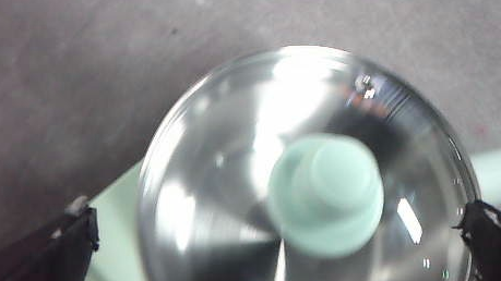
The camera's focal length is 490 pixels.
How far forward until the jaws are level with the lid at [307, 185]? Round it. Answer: approximately 6 centimetres
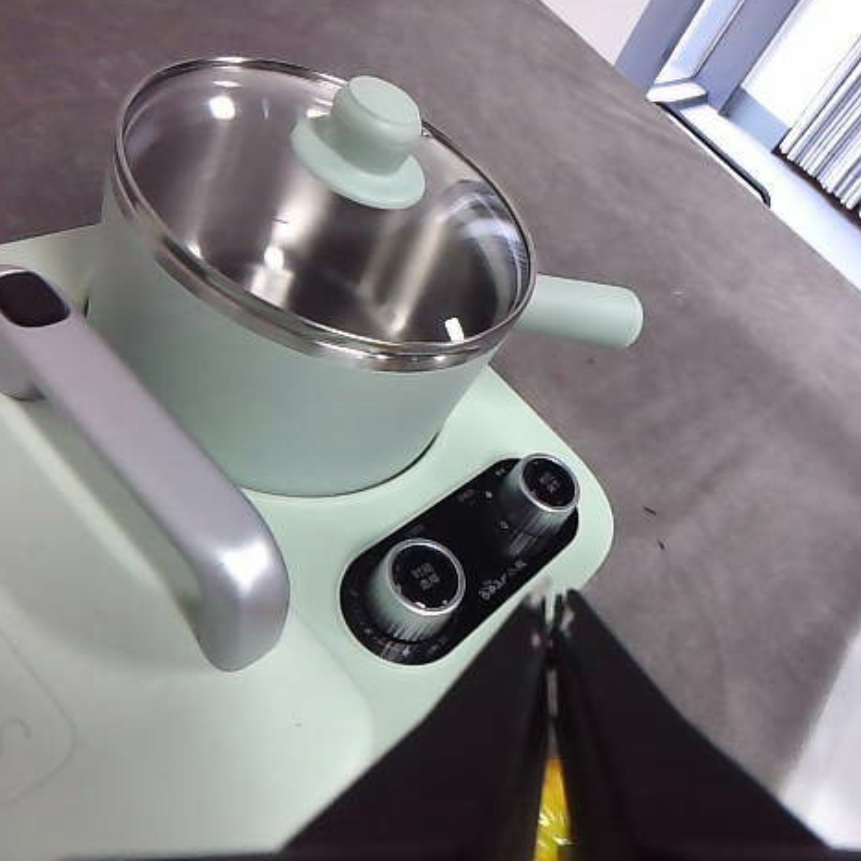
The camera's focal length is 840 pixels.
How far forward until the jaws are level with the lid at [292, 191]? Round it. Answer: approximately 21 centimetres
